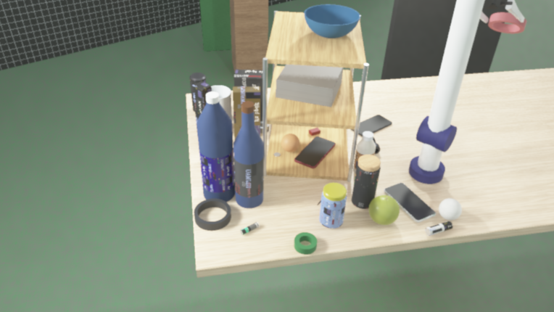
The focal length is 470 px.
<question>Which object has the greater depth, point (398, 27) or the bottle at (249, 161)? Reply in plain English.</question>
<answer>From the camera's viewpoint, the farther of point (398, 27) and the bottle at (249, 161) is point (398, 27).</answer>
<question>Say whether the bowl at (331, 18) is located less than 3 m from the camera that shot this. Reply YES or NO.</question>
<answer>YES.</answer>
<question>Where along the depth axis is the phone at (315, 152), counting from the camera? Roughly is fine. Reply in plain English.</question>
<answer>The camera is separated from the phone at (315, 152) by 1.4 m.</answer>
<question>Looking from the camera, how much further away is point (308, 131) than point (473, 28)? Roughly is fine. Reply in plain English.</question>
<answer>The front-to-back separation from point (473, 28) back to point (308, 131) is 0.5 m.</answer>
